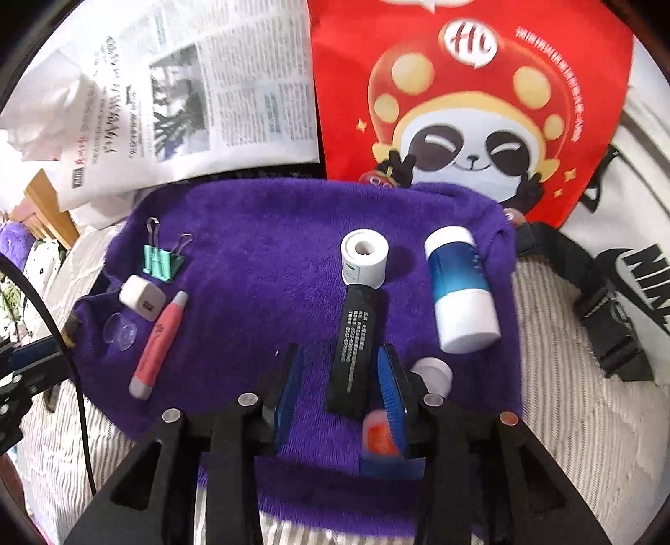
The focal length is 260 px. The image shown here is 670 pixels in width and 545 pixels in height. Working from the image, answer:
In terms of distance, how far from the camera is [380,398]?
134 millimetres

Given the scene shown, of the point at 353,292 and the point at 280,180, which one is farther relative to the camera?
the point at 280,180

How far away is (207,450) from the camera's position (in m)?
0.063

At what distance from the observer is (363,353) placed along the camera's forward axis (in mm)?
138

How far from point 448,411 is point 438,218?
0.141m

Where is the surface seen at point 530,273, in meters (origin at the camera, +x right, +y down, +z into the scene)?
(0.163, -0.011, 0.178)

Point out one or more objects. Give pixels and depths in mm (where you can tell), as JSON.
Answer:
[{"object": "white roll", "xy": [363, 258], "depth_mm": 150}, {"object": "clear suction cup", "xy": [120, 330]}, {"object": "blue-and-white bottle", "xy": [460, 289], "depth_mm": 131}, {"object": "Nike bag", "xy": [640, 268]}, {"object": "white cap", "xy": [434, 373], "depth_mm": 118}, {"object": "small orange-lidded jar", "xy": [379, 437], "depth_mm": 108}]

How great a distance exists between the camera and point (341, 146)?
176 mm

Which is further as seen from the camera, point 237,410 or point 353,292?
point 353,292

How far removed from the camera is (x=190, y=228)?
21.2 centimetres

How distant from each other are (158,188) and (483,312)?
30.3 centimetres

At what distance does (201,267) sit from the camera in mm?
192

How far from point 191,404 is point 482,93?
0.271 m

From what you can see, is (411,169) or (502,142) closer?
(502,142)

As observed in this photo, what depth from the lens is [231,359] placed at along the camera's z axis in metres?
0.152

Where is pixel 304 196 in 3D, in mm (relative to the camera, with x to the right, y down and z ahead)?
(-28, -69, 191)

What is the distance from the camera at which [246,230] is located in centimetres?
20.6

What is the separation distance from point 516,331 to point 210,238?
0.241 metres
